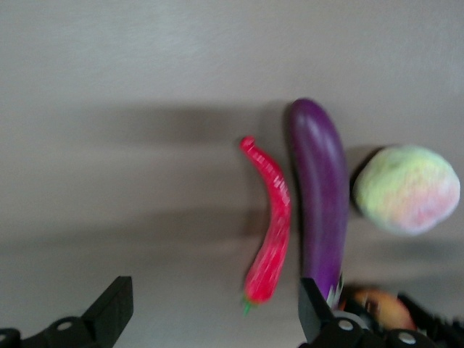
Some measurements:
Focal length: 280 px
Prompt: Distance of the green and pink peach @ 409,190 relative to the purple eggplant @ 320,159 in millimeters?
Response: Around 74 mm.

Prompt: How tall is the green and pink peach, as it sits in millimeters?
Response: Around 65 mm.

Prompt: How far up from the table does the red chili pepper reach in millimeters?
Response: Around 26 mm.

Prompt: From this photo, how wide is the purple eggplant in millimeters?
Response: Around 41 mm.

